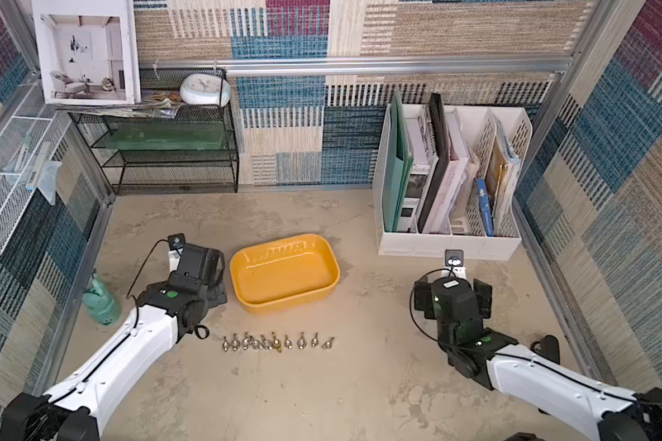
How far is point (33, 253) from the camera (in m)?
0.931
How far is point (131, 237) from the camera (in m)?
1.133
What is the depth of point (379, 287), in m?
1.026
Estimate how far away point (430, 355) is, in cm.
91.8
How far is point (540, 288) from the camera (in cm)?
102.6
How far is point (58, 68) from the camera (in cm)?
80.4
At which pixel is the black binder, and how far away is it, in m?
(435, 101), 0.970 m
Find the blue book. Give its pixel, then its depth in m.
(485, 202), 0.968 m
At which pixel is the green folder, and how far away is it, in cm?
(399, 164), 84.9 cm
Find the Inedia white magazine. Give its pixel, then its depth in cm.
(89, 43), 79.5 cm
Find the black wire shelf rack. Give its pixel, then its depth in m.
(135, 144), 0.939 m
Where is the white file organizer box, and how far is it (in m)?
(447, 178), 0.881 m
